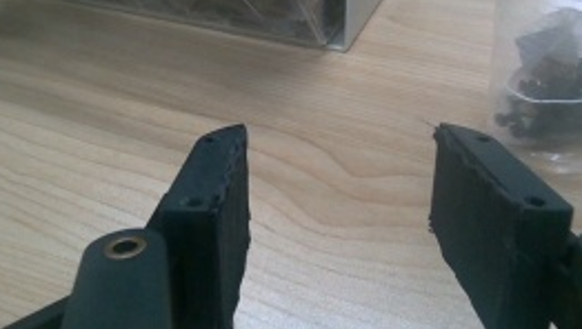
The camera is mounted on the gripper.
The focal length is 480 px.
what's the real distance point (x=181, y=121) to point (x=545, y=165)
15.5 cm
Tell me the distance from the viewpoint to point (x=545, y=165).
17.9 cm
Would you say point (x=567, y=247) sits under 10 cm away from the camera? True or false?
true
